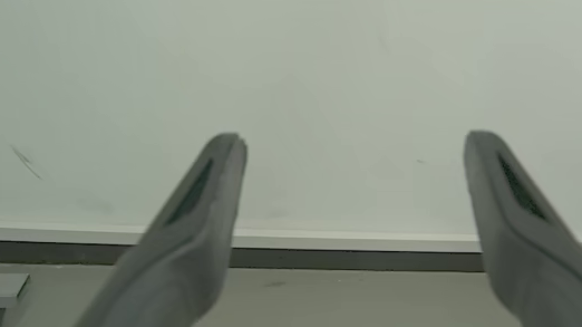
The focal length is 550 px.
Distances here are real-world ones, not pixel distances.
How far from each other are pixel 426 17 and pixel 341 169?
24.0 centimetres

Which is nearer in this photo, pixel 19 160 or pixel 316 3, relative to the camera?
pixel 316 3

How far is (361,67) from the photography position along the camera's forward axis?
68.4 centimetres

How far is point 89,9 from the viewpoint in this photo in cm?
65.8

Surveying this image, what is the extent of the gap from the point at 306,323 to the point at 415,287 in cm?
17.6

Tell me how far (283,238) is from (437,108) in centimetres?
29.2

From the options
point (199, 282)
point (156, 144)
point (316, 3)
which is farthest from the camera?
point (156, 144)

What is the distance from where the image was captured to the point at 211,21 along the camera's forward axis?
2.163ft

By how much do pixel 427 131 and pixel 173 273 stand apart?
680 mm

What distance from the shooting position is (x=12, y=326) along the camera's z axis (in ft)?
2.480

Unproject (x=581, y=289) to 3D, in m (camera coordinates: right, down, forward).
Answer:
(0.038, 0.017, 0.070)

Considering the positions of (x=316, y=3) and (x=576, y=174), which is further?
(x=576, y=174)

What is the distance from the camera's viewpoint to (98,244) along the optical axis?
829 millimetres

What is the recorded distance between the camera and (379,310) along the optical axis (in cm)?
78.9

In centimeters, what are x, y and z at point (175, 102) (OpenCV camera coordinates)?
(-14.7, -8.0, 71.8)

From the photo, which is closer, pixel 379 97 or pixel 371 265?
pixel 379 97

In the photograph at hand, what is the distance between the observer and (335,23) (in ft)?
2.147

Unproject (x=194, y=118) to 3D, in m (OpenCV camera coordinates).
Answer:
(-0.124, -0.060, 0.729)

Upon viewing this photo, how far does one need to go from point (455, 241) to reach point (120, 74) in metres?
0.527

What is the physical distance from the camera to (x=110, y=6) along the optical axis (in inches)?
25.75

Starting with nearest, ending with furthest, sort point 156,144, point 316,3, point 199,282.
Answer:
point 199,282 < point 316,3 < point 156,144

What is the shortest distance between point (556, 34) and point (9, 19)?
0.675 m

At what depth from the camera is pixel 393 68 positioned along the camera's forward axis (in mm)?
683
